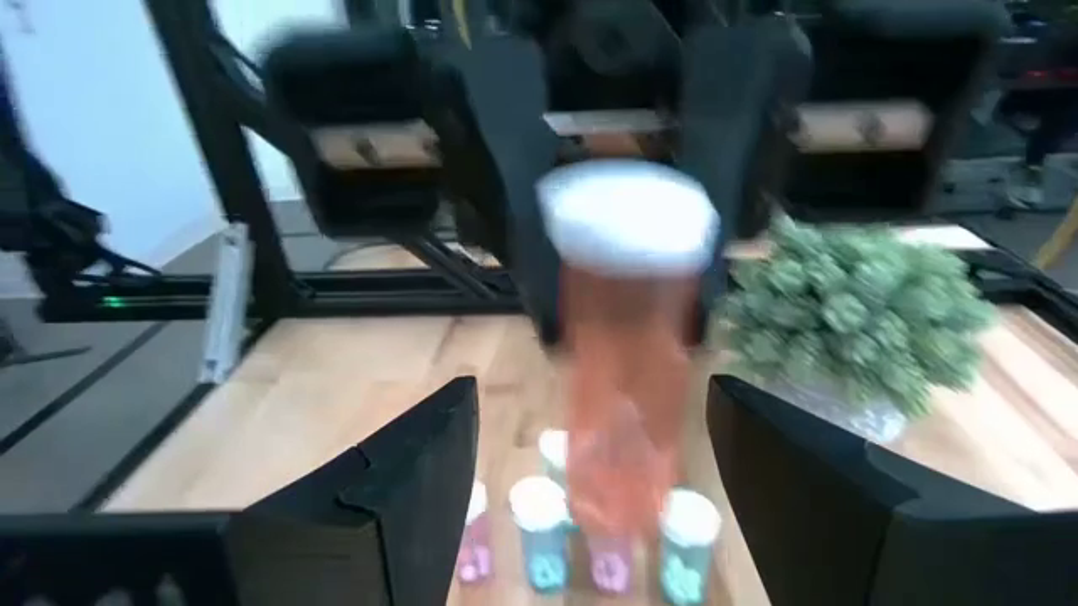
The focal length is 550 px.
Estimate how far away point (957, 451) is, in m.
0.354
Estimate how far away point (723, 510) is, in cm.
32.9
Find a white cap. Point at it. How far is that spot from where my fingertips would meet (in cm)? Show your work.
Where the fingertips would meet: at (603, 396), depth ≈ 10.9 cm
White cap: at (691, 522), depth ≈ 25.4 cm
Forward = object depth - fingertip depth = 25.4 - 10.9 = 14.5 cm
Right of the fingertips ≈ 5.5 cm
Down from the fingertips ≈ 8.4 cm
Distance = √(forward² + right² + down²) = √(14.5² + 5.5² + 8.4²) = 17.6 cm
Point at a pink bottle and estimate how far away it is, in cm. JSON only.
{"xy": [474, 558], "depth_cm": 29.8}
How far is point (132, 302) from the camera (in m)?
0.584
